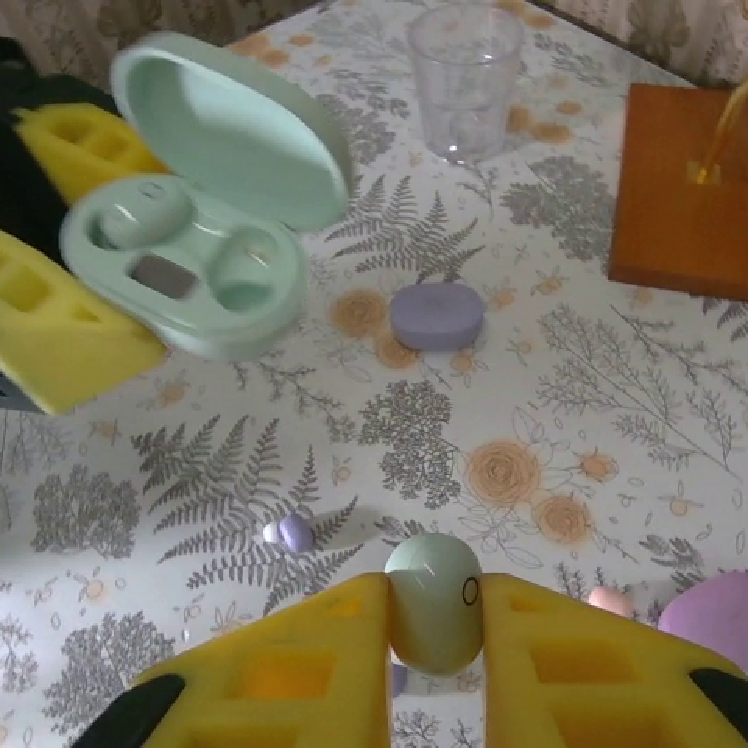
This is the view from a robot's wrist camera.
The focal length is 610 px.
Question: how wide the closed lilac case located at (437, 315) is, in inches?
Answer: Around 2.3 inches.

Question: Which lies at the greater depth: the pale earbud located at (433, 592) or the flowered tablecloth located at (624, 388)?
Answer: The flowered tablecloth.

Question: If I'm looking through this camera, how far away is the closed lilac case located at (437, 315), in inches?
Answer: Around 14.9 inches.

Question: Report the point-to-point distance between the pale earbud located at (433, 592) and the pinker case located at (723, 619). In inches, please.
Answer: Around 9.8 inches.

Question: The flowered tablecloth located at (624, 388) from the closed lilac case located at (437, 315), distance, in inches?
Answer: Around 4.9 inches.

